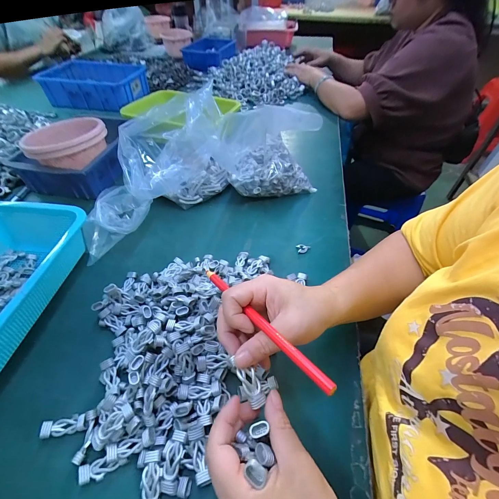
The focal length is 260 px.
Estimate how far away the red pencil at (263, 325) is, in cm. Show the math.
Edge pixels: (205, 269), (334, 393)
Physical span across the line of sight ≈ 16.0 cm
Span in pixels = sqrt((334 - 205)^2 + (393 - 269)^2) = 179 px
Distance from the camera = focal length * physical span / span in pixels = 260 * 16.0 / 179 = 23.2 cm
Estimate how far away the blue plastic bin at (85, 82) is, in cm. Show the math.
Edge pixels: (33, 79), (149, 89)
Physical span across the line of sight ≈ 37.4 cm
Span in pixels = sqrt((149 - 33)^2 + (89 - 79)^2) = 116 px
Distance from the camera = focal length * physical span / span in pixels = 260 * 37.4 / 116 = 83.8 cm
